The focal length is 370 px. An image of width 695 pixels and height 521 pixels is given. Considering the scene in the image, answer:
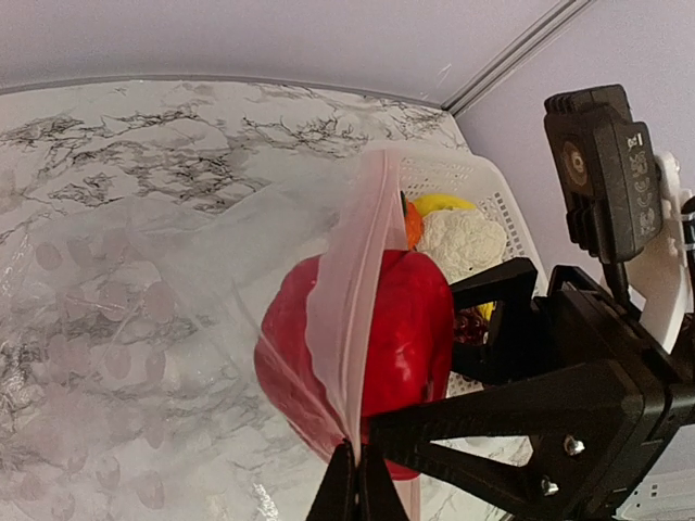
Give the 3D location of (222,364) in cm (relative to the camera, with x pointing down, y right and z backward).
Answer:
(9.0, -12.3, -31.8)

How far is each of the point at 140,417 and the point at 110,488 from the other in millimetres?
73

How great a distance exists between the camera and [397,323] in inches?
4.33

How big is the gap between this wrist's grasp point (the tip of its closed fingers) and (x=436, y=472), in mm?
36

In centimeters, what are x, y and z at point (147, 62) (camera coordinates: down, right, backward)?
(-26.7, -27.0, -37.3)

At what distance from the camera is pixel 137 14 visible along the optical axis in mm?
301

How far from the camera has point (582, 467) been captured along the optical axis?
8.7 cm

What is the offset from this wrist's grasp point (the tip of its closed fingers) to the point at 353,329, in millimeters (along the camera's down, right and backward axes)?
(-35, -1, -12)

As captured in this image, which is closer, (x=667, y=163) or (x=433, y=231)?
(x=667, y=163)

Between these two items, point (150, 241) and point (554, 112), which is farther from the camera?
point (150, 241)

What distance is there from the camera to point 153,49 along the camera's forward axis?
0.360 meters

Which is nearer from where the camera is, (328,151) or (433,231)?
(433,231)

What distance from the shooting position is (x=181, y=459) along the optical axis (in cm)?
26.6

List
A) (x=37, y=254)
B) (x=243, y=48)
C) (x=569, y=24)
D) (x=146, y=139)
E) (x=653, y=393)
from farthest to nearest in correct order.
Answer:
(x=569, y=24), (x=243, y=48), (x=146, y=139), (x=37, y=254), (x=653, y=393)

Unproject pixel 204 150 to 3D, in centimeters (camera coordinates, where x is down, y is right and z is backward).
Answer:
(-13.6, -17.4, -38.7)

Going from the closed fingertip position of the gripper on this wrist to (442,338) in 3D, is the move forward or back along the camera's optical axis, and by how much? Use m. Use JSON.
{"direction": "forward", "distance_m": 0.037}

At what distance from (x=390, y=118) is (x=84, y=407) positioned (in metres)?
0.592

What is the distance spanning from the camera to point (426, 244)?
442mm

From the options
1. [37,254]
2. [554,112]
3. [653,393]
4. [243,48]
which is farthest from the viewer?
[243,48]

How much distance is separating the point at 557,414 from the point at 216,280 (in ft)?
1.055

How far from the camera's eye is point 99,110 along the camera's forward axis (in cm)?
32.9

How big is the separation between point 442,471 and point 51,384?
12.30 inches

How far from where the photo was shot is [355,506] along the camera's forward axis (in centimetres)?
6.9

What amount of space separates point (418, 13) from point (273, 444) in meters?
0.596

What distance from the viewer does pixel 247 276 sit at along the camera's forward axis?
0.360 meters

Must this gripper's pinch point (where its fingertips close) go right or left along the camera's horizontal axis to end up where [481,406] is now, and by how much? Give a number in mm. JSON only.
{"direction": "right", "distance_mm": 36}

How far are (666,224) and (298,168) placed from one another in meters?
0.412
